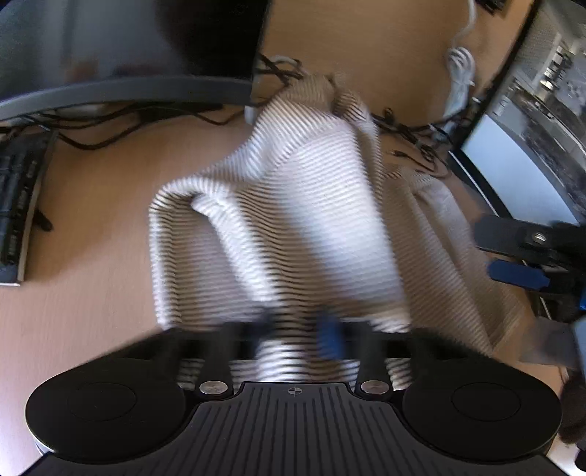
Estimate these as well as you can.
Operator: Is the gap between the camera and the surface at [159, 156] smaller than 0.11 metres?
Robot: No
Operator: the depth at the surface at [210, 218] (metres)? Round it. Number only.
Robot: 0.17
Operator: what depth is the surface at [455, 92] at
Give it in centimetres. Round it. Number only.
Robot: 39
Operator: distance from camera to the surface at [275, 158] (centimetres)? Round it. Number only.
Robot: 20
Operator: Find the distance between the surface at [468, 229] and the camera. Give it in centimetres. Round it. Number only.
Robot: 26
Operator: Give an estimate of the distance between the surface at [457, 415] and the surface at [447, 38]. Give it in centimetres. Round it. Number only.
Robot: 50
